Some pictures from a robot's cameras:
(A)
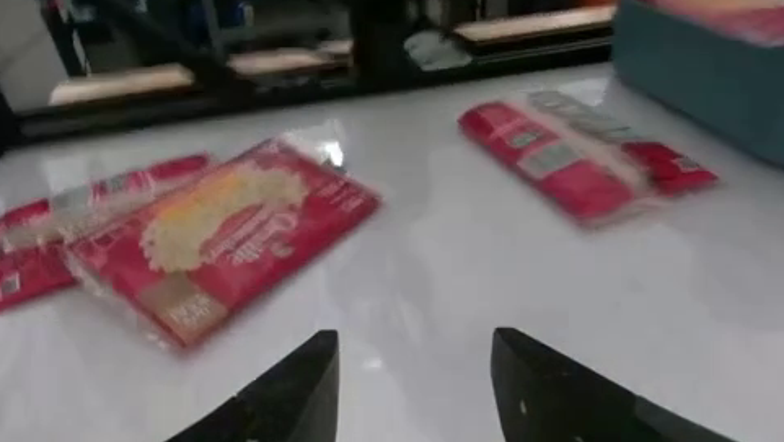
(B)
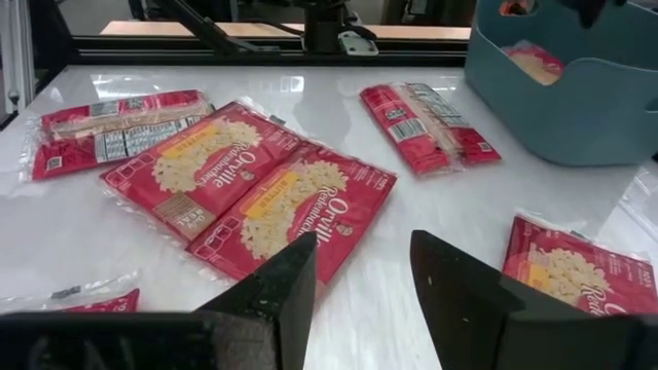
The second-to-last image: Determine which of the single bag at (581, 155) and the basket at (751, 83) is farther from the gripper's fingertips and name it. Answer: basket
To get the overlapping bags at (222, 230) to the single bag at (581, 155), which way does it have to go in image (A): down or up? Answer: up
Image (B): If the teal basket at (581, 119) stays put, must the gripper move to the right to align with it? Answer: yes
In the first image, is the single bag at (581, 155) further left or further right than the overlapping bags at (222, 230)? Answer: right
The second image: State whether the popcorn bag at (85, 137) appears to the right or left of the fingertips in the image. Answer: left
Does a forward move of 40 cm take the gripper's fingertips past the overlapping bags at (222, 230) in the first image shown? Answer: yes
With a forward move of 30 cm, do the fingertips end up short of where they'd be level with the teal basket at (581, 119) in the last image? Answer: no
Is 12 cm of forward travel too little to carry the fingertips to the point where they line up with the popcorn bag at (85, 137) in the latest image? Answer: yes
